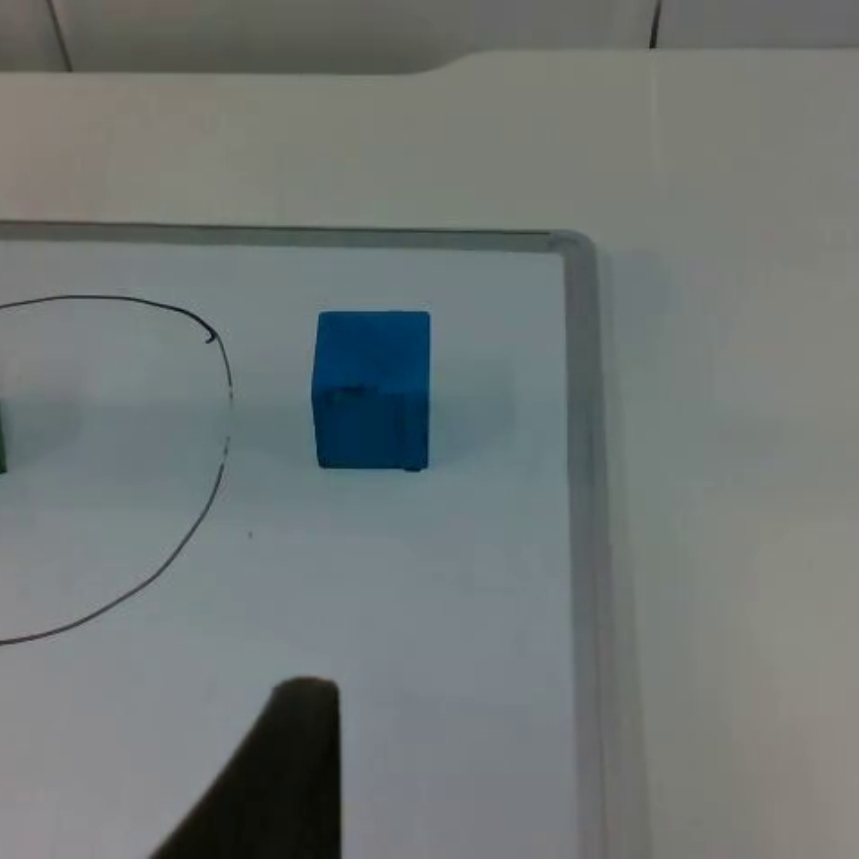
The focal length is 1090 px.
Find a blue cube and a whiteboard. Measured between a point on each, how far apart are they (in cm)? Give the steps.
Blue cube: pixel (374, 357), depth ≈ 45.9 cm
Whiteboard: pixel (414, 589), depth ≈ 44.2 cm
Difference in the image plane ≈ 9.8 cm
Depth difference = 45.9 - 44.2 = 1.7 cm
Straight-line distance = sqrt(difference in the image plane^2 + depth difference^2) = sqrt(9.8^2 + 1.7^2) = 9.9 cm
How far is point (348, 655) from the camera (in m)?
0.424
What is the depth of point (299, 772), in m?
0.093
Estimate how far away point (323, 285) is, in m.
0.569
